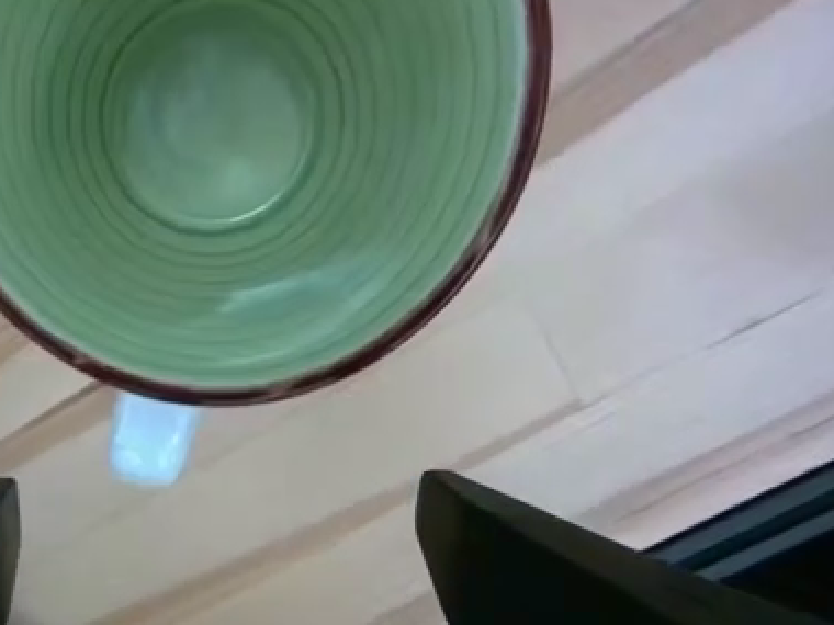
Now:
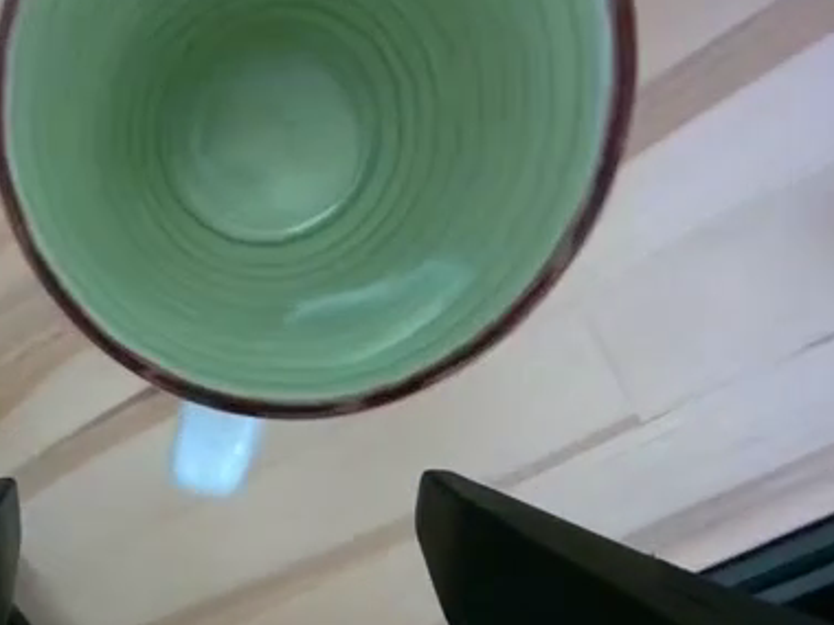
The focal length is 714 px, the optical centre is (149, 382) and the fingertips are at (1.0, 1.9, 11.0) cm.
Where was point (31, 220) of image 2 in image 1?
out of view
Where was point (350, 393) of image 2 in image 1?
[282, 378]
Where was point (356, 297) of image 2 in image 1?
[291, 282]
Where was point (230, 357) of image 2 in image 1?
[171, 346]
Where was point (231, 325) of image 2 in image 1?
[166, 312]
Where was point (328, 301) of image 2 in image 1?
[270, 288]
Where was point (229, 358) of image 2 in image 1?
[170, 348]
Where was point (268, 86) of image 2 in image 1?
[213, 76]
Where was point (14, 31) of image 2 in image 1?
out of view
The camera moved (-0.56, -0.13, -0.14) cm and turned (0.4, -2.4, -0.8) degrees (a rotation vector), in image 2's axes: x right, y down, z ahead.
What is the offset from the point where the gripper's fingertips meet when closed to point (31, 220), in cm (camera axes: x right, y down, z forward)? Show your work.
Match in image 1: out of view, so can't triangulate
Estimated depth: about 10.6 cm
Right of the camera = (x - centre x) * depth / focal length = (31 - 149) * 10.6 / 714 = -1.8 cm
Down from the camera = (y - centre y) * depth / focal length = (220 - 382) * 10.6 / 714 = -2.4 cm
From the fingertips = (right, down, depth) - fingertips = (-1.8, -2.4, 10.6) - (1.0, 1.9, 11.0) = (-2.8, -4.3, -0.4) cm
Between the fingers? no
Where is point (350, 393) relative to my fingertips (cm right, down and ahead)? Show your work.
Match in image 1: (282, 378)
Lens distortion: small
Corrected for the turn = (282, 378) rotated by (-0.4, 2.4, 0.8) degrees = (313, 385)
Shift in x = 313 - 350 = -37 px
Pixels from centre = 313 - 149 = 164 px
Depth = (focal length * move right - pixels from centre * move ahead) / shift = (714 * (-0.56) - 164 * (-0.14)) / (-37) = (-399.84 - (-22.96)) / (-37) = -376.88 / (-37) = 10.2 cm
Right of the camera = (x - centre x) * depth / focal length = (350 - 149) * 10.2 / 714 = 2.9 cm
Down from the camera = (y - centre y) * depth / focal length = (393 - 382) * 10.2 / 714 = 0.2 cm
From the fingertips = (right, down, depth) - fingertips = (2.9, 0.2, 10.2) - (1.0, 1.9, 11.0) = (1.9, -1.7, -0.8) cm
Between the fingers? no
